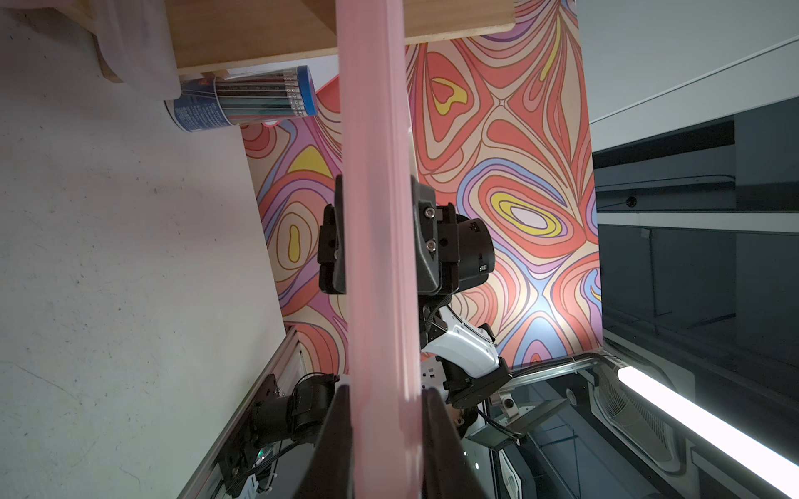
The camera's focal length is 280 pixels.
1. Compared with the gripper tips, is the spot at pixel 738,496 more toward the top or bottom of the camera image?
bottom
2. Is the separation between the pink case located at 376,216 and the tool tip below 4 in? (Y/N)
Y
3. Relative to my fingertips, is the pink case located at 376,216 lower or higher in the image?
higher
